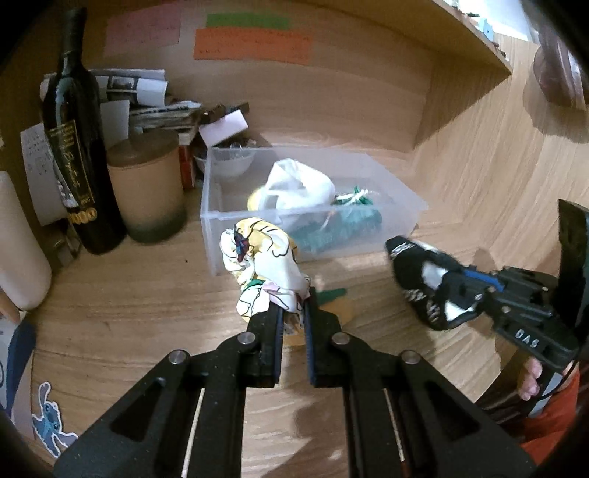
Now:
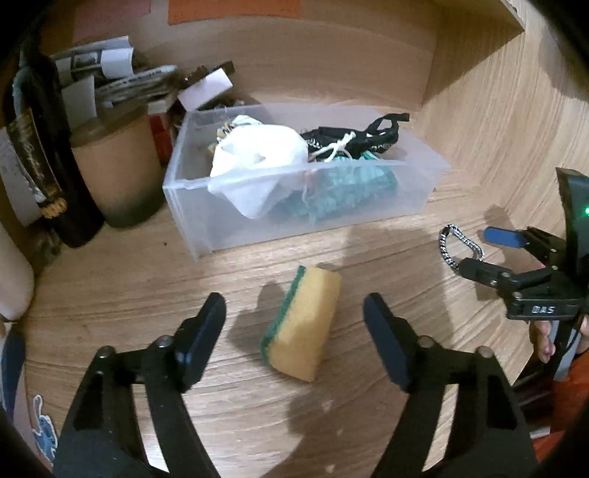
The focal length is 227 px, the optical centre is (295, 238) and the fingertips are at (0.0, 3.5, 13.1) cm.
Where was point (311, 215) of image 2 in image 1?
[313, 246]
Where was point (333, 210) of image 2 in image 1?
[330, 242]
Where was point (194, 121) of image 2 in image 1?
[214, 156]
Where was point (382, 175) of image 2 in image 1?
[371, 215]
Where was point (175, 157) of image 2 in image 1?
[206, 190]
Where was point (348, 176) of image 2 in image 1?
[350, 216]
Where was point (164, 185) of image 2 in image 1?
[201, 214]
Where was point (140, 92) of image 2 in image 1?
[168, 123]
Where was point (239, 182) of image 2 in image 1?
[271, 217]
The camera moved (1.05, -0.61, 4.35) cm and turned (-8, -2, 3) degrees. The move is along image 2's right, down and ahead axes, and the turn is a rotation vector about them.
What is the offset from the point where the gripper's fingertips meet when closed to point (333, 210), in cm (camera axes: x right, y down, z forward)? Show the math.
In image 1: (330, 242)
Lens distortion: small
Corrected for the turn = (330, 242) rotated by (8, 2, -3) degrees = (338, 208)
Parallax in x = 338 - 333 = 5 px, too small to triangulate
Depth by eye: about 18.6 cm
Right of the camera = (x - centre x) * depth / focal length = (333 - 295) * 18.6 / 227 = 3.1 cm
Down from the camera = (y - centre y) * depth / focal length = (210 - 238) * 18.6 / 227 = -2.3 cm
From the fingertips = (right, down, depth) - fingertips = (3.1, -2.3, 18.6) - (0.0, 3.5, 13.1) = (3.1, -5.8, 5.5) cm
Between the fingers? no
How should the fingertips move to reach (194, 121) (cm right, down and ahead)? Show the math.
In image 1: (214, 156)
Lens distortion: too large to triangulate
Depth by eye: about 21.2 cm
Right of the camera: about -11.3 cm
Down from the camera: about -13.3 cm
From the fingertips = (right, down, depth) - fingertips = (-11.3, -13.3, 21.2) - (0.0, 3.5, 13.1) = (-11.3, -16.8, 8.1) cm
Between the fingers? no
